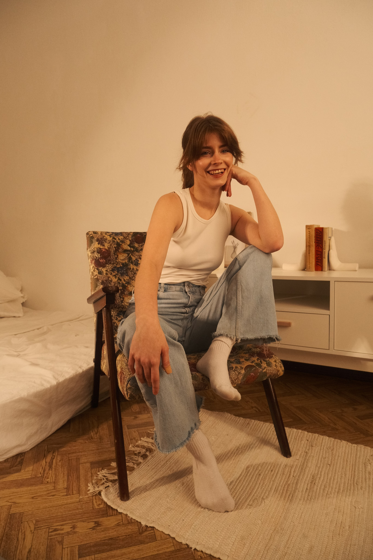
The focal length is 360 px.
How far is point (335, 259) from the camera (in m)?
1.624
